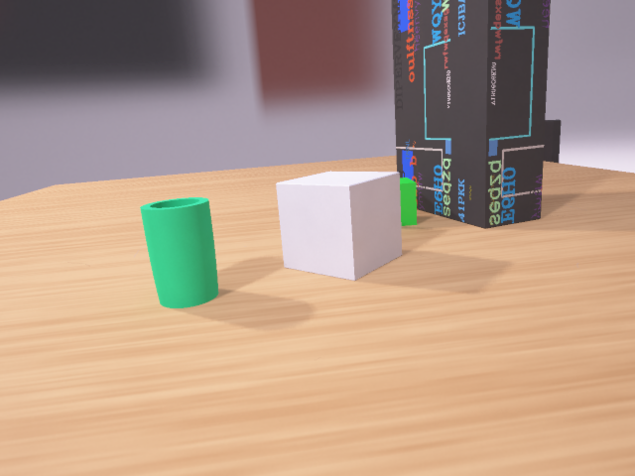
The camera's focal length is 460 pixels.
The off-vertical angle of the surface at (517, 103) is 0°.
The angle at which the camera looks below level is 14°.
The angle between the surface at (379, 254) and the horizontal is 90°.
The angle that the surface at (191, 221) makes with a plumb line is 0°.
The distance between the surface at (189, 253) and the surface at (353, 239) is 8.7 centimetres.
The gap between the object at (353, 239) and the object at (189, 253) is 4.6 centimetres.
